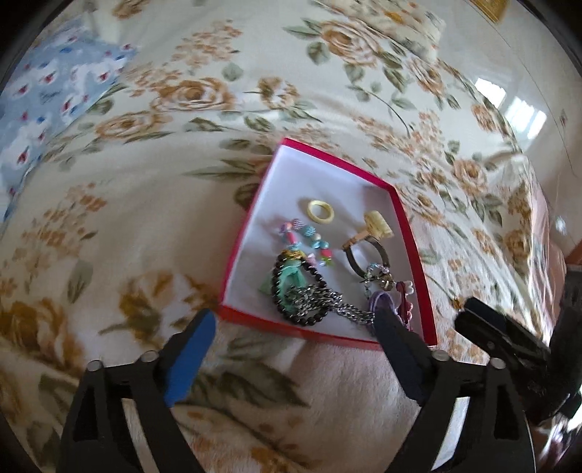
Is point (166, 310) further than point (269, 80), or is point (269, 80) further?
point (269, 80)

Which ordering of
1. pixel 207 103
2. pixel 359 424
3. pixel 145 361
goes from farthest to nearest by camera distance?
pixel 207 103, pixel 359 424, pixel 145 361

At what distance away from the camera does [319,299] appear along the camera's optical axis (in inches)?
8.45

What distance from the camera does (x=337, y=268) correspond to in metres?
0.255

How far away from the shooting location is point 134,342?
0.145 m

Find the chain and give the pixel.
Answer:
[320,302]

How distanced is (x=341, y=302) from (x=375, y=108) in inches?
21.61

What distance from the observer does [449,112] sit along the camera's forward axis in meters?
0.513

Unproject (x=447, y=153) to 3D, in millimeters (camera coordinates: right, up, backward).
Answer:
(517, 321, -587)

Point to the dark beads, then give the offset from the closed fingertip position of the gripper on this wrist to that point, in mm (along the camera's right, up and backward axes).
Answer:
[316, 276], offset (23, 6, -102)

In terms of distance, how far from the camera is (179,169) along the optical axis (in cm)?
27.5

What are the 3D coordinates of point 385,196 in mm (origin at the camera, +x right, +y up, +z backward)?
(170, 97, -393)

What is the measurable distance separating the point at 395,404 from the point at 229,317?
0.597 ft

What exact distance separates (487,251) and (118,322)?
0.753 meters

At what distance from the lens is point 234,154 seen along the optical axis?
328 millimetres

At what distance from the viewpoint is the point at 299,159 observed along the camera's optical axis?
369 mm

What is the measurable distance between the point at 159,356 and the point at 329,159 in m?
0.375

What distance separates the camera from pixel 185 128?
353 mm

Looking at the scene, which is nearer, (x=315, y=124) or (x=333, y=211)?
(x=333, y=211)
